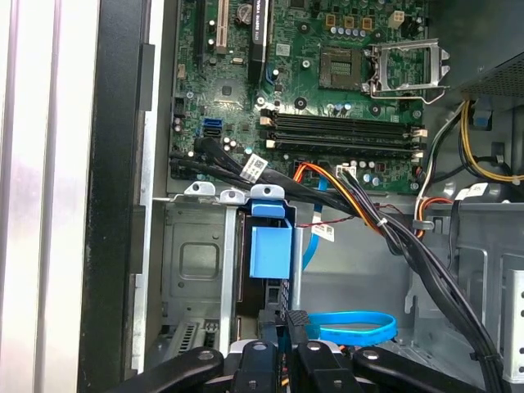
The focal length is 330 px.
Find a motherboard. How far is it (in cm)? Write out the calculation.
Position in the image: (273, 75)
Edges: (174, 93), (411, 96)
Size in pixels = sqrt((411 - 174)^2 + (96 - 93)^2) = 237 px
Real size: about 22.7 cm
Depth = focal length * real size / size in pixels = 330 * 22.7 / 237 = 31.6 cm
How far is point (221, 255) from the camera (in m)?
0.317
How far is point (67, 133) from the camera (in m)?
0.313
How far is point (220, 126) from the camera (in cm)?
29.9
